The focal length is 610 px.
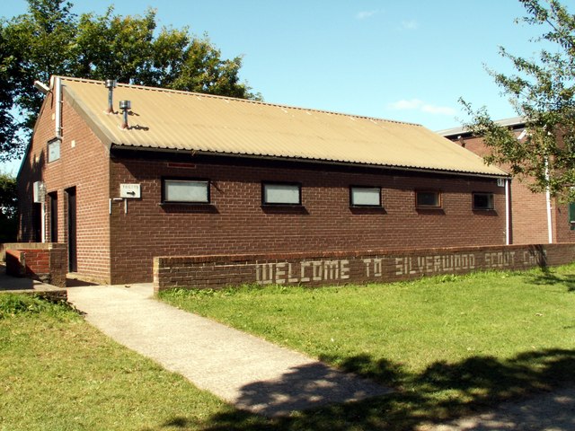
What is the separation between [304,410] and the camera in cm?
535

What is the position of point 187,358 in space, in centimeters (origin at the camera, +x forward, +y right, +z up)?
(712, -118, -168)

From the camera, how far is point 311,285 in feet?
43.3

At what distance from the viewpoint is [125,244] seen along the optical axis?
13969 millimetres

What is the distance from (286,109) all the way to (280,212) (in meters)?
6.50

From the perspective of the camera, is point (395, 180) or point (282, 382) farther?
point (395, 180)

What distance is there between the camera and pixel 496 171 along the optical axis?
2266 centimetres

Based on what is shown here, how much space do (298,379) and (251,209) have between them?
991 cm

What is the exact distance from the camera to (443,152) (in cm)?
2305

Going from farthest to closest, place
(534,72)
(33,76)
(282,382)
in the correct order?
1. (33,76)
2. (534,72)
3. (282,382)

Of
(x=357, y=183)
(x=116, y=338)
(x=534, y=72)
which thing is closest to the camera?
(x=116, y=338)

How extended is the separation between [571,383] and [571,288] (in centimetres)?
892

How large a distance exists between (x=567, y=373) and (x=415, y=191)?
1331cm

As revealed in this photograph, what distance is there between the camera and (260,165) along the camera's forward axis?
16.2m

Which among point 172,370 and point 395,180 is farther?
point 395,180

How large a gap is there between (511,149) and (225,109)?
29.8 ft

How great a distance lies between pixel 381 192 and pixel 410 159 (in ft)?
6.90

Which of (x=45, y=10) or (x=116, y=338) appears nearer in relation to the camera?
(x=116, y=338)

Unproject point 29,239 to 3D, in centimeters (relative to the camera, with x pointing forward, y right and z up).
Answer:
(2041, -868, -80)

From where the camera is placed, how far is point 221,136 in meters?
16.5

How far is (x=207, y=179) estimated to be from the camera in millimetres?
15203

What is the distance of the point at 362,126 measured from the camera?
23.1 m

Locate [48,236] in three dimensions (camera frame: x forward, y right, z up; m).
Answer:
(18.20, -7.18, -0.63)
